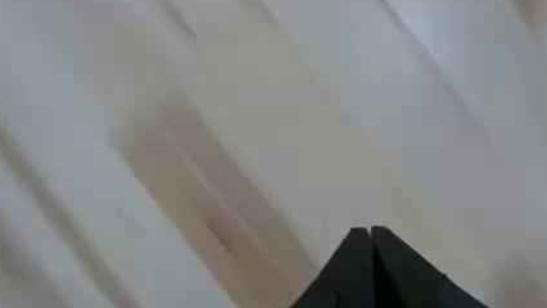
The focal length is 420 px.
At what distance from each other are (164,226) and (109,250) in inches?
1.12

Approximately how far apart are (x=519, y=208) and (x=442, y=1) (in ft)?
0.318

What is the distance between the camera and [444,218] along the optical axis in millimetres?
176

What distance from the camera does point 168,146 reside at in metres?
0.193

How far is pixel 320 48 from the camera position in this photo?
18.3cm

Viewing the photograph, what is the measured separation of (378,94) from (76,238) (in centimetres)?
15.1

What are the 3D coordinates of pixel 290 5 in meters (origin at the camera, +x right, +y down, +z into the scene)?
(0.008, -0.064, 0.184)

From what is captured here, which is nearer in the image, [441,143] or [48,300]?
[441,143]

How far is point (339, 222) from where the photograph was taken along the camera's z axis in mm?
183

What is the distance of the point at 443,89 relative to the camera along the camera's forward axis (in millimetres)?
176

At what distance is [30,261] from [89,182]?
4.7 centimetres

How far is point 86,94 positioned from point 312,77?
0.101 meters

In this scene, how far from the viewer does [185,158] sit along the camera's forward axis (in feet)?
0.630

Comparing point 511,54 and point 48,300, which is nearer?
point 511,54

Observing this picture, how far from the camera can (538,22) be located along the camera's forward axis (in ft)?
0.556

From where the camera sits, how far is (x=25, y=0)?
20.1 cm

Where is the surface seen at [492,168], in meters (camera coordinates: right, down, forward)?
(0.097, 0.006, 0.173)

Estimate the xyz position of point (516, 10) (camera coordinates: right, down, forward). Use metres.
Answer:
(0.105, -0.062, 0.171)

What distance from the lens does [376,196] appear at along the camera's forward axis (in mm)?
180

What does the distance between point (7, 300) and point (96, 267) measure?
1.82 inches
